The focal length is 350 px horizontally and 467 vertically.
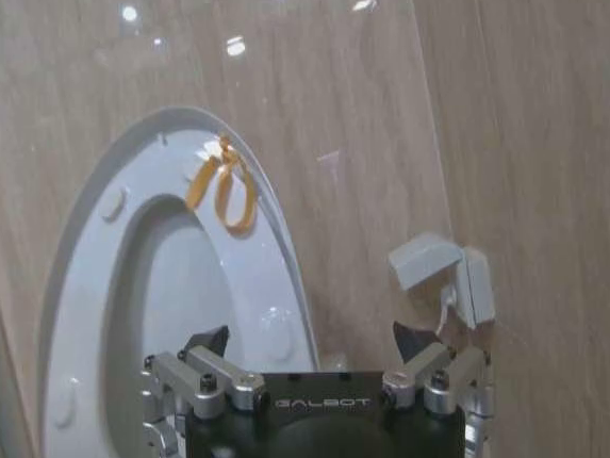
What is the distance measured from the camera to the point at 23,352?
78.8 cm

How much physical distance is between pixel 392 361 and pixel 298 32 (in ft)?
1.804

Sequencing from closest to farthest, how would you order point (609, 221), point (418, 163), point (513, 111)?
point (609, 221) → point (513, 111) → point (418, 163)

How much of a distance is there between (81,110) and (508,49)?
0.808 meters

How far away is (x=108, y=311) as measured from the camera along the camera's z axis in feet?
1.503

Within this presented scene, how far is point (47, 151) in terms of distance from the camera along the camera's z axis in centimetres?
76.3

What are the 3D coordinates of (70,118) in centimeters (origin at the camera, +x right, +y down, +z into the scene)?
(-52.0, -18.3, 75.4)

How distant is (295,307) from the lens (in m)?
0.402

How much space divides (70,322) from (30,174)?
0.478 meters

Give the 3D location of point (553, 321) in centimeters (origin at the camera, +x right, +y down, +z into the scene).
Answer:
(29.4, 8.2, 41.4)

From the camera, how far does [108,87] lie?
74.4 cm

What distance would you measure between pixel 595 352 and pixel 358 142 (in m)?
0.469

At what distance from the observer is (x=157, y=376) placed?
0.148 m

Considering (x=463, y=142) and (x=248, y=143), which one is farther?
(x=248, y=143)

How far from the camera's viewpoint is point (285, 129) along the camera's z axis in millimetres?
727

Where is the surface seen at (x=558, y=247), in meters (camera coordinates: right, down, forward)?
(0.276, 0.015, 0.382)

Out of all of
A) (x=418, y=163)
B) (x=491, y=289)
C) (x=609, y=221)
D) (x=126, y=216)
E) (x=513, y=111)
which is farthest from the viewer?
(x=418, y=163)

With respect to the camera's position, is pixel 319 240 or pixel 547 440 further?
pixel 319 240

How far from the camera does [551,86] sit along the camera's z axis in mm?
350

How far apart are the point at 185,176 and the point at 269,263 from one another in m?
0.152

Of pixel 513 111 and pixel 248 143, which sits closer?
pixel 513 111

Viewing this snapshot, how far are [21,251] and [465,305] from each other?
3.095 feet

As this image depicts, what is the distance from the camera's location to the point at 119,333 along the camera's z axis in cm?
47.0
